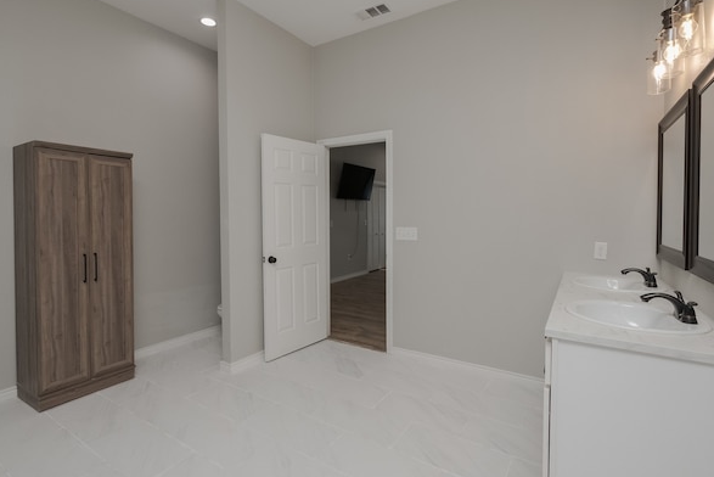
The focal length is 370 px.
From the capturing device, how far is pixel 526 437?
2156mm

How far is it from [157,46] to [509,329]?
3.97 meters

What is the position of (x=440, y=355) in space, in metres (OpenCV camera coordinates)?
(0.74, 1.03, 3.29)

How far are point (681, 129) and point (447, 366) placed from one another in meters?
2.31

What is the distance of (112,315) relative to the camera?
2.84 metres

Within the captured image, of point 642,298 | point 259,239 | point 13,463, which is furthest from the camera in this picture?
point 259,239

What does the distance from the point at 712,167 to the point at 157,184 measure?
12.7ft

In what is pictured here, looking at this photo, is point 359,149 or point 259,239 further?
point 359,149

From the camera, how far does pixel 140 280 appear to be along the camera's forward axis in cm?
340

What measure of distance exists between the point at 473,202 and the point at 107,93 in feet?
10.4

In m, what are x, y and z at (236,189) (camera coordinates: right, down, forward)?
(-1.00, -0.41, 3.12)

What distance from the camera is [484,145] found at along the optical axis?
2.99m

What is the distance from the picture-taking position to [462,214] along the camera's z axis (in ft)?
10.2

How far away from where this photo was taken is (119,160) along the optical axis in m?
2.83

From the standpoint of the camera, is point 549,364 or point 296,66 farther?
point 296,66

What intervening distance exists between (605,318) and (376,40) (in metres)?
3.00

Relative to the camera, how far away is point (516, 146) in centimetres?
286

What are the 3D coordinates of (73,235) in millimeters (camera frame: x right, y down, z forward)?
(-1949, -23, 2606)

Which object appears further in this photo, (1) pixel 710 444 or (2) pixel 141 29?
(2) pixel 141 29

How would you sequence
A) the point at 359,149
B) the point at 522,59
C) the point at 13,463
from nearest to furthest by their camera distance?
the point at 13,463, the point at 522,59, the point at 359,149

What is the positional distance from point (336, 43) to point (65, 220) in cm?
283

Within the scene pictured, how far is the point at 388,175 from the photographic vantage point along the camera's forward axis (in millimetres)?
3403

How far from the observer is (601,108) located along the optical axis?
99.9 inches
